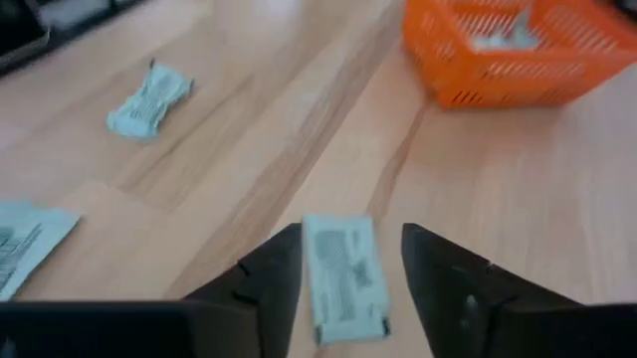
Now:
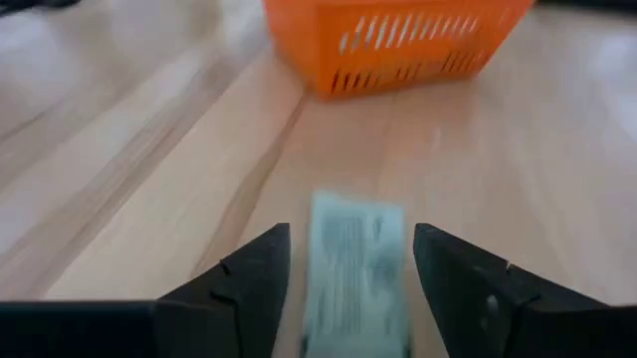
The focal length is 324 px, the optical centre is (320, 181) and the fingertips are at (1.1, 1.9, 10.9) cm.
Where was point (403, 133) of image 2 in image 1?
[498, 150]
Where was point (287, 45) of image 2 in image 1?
[418, 51]
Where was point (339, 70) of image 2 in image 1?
[462, 91]
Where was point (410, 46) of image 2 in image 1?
[519, 81]
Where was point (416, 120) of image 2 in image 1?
[509, 141]
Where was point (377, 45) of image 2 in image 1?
[497, 78]
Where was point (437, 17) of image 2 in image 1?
[547, 66]
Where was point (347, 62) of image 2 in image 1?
[471, 87]
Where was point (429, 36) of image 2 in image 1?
[533, 77]
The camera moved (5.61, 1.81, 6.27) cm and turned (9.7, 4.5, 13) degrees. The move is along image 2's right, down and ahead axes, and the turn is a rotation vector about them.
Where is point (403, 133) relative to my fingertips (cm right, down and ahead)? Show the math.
In image 1: (498, 150)
Lens distortion: small
With the camera's turn undone = (498, 150) rotated by (-9.7, -4.5, -13) degrees = (460, 170)
Shift in x = 460 − 403 = 57 px
Pixels from centre = 460 − 320 = 140 px
Depth = (focal length × move right − pixels from centre × move ahead) ÷ shift = (324 × 5.61 − 140 × 6.27) ÷ 57 = (1817.64 − 877.8) ÷ 57 = 939.84 ÷ 57 = 16.5 cm
Right of the camera = (x − centre x) × depth ÷ focal length = (403 − 320) × 16.5 ÷ 324 = 4.2 cm
Down from the camera = (y − centre y) × depth ÷ focal length = (133 − 181) × 16.5 ÷ 324 = -2.4 cm
Offset = (right, down, depth) − fingertips = (4.2, -2.4, 16.5) − (1.1, 1.9, 10.9) = (3.1, -4.3, 5.6) cm
If I closed now, would that point be between the fingertips? no
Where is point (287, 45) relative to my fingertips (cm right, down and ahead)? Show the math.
In image 1: (418, 51)
Lens distortion: small
With the camera's turn undone = (418, 51) rotated by (-9.7, -4.5, -13) degrees = (363, 98)
Shift in x = 363 − 287 = 76 px
Pixels from centre = 363 − 320 = 43 px
Depth = (focal length × move right − pixels from centre × move ahead) ÷ shift = (324 × 5.61 − 43 × 6.27) ÷ 76 = (1817.64 − 269.61) ÷ 76 = 1548.03 ÷ 76 = 20.4 cm
Right of the camera = (x − centre x) × depth ÷ focal length = (287 − 320) × 20.4 ÷ 324 = -2.1 cm
Down from the camera = (y − centre y) × depth ÷ focal length = (45 − 181) × 20.4 ÷ 324 = -8.6 cm
Offset = (right, down, depth) − fingertips = (-2.1, -8.6, 20.4) − (1.1, 1.9, 10.9) = (-3.2, -10.5, 9.5) cm
If I closed now, would that point be between the fingertips? no
